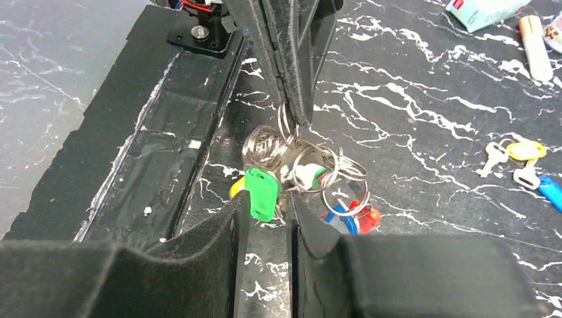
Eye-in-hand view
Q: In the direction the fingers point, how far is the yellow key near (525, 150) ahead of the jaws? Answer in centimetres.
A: 13.2 centimetres
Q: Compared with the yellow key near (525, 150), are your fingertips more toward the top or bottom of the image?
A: bottom
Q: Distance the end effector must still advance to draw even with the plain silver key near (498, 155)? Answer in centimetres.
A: 12.5 centimetres
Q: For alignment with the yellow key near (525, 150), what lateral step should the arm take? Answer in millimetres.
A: right 288 millimetres
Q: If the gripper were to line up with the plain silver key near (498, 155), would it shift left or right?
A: right
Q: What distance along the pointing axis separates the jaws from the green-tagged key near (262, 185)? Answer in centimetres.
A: 0.7 centimetres
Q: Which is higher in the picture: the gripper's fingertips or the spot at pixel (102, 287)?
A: the gripper's fingertips
